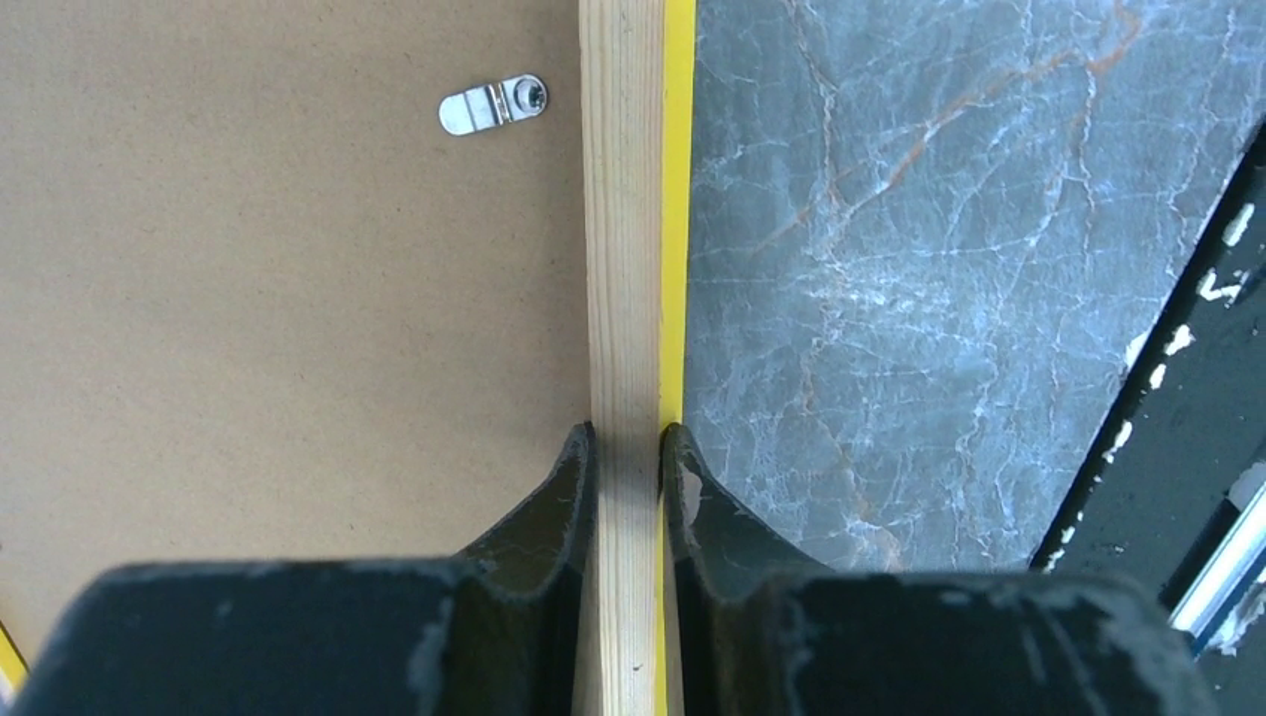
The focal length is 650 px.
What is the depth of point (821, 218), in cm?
18.4
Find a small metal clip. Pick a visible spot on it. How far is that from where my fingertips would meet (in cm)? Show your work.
Where the fingertips would meet: at (634, 441), depth ≈ 14.9 cm
Small metal clip: at (494, 105), depth ≈ 16.9 cm
Ahead = object depth - fingertip depth = 16.9 - 14.9 = 2.0 cm
Right of the fingertips ≈ -3.7 cm
Down from the fingertips ≈ -8.6 cm
Straight-line distance = √(ahead² + right² + down²) = √(2.0² + (-3.7)² + (-8.6)²) = 9.6 cm
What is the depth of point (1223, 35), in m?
0.154
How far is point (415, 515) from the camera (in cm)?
24.0
